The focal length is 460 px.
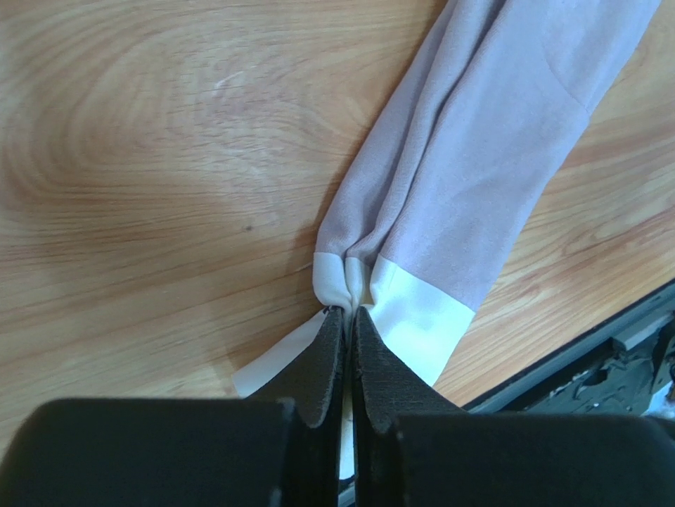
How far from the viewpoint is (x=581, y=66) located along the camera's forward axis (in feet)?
0.552

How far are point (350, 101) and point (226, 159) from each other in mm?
41

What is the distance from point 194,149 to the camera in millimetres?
119

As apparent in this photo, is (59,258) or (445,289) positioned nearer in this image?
(59,258)

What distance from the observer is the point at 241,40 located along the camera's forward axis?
0.376 feet

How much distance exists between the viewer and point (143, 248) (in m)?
0.123

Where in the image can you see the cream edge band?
[391, 305]

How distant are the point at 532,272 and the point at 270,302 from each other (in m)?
0.143

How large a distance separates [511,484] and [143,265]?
115mm

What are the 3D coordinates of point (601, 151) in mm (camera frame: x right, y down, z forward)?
(128, -50, 216)

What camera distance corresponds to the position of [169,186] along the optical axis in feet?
0.393

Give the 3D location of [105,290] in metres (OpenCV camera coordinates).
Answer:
(-0.061, 0.010, 0.122)

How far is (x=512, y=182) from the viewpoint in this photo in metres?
0.171

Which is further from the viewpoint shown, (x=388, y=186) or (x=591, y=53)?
(x=591, y=53)

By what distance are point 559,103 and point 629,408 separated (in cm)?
32.6

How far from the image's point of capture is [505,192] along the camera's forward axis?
170 millimetres

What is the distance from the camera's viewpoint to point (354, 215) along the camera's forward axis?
145 mm

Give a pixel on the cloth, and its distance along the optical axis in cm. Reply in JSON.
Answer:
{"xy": [465, 179], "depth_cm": 16.0}

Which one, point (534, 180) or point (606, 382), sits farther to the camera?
point (606, 382)
